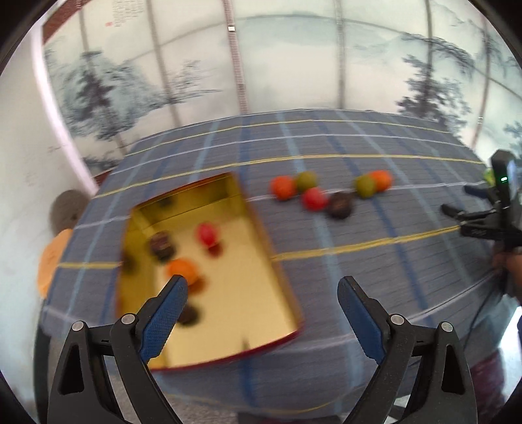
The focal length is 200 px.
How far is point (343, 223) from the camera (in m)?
0.262
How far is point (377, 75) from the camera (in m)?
0.675
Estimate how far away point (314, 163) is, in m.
0.366
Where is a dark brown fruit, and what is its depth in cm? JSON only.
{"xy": [339, 208], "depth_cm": 25.3}
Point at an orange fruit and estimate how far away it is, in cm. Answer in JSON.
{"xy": [383, 178], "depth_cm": 27.5}
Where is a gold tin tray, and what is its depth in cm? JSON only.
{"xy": [245, 302], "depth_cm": 20.5}
